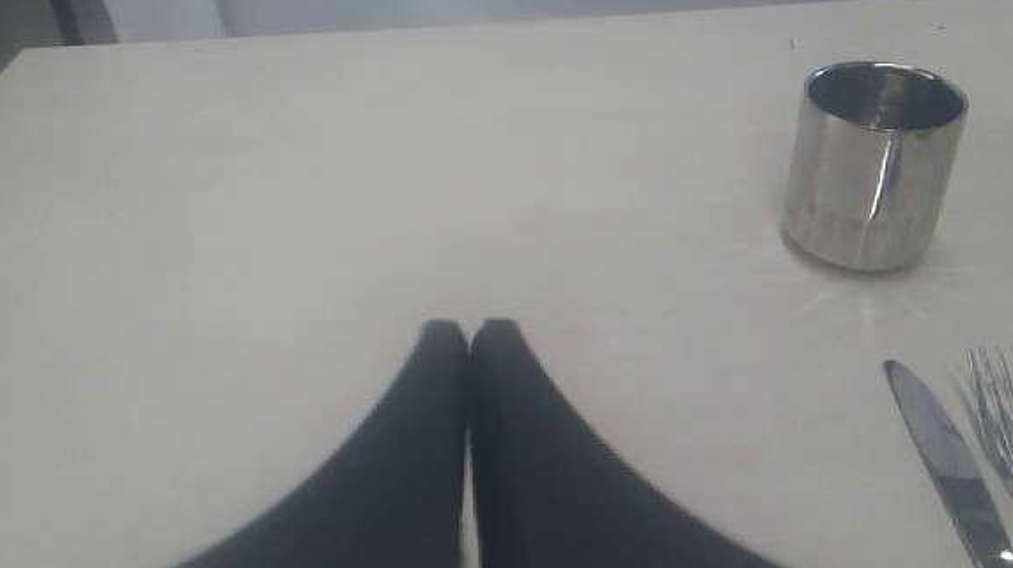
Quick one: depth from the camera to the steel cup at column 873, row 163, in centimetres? Approximately 37.6 cm.
